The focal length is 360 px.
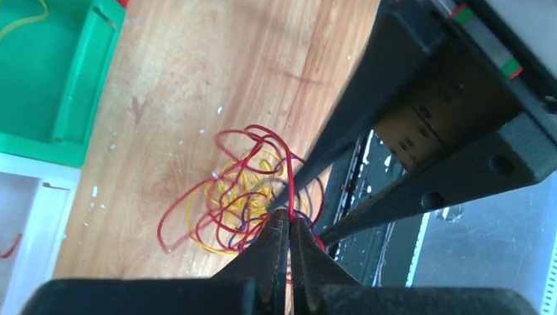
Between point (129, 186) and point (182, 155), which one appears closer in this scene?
point (129, 186)

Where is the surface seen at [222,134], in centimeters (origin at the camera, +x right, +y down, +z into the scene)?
(-5.2, -2.1, 33.9)

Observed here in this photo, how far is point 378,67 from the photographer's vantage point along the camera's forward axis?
13.5cm

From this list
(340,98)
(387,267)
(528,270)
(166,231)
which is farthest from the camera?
(528,270)

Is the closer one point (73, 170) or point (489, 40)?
point (489, 40)

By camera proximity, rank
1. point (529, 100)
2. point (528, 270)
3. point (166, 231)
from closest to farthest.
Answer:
point (529, 100) < point (166, 231) < point (528, 270)

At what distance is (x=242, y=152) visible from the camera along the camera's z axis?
349 millimetres

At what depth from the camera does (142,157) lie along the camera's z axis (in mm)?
307

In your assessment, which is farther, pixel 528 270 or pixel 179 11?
pixel 528 270

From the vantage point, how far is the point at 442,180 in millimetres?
138

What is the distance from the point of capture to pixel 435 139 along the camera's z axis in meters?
0.156

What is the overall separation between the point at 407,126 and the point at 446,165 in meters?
0.037

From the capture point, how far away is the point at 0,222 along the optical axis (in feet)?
0.854

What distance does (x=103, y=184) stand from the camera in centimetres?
29.3

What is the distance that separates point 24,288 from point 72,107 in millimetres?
123

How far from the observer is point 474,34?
0.384 feet

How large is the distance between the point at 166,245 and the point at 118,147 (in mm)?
92

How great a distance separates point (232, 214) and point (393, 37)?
25.2cm

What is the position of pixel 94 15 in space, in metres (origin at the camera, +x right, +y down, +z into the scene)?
(-0.124, -0.096, 0.251)

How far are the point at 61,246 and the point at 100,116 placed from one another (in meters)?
0.106

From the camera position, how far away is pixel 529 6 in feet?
0.347

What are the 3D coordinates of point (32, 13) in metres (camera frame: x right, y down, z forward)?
(-0.178, -0.104, 0.271)

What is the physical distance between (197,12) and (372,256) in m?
0.321
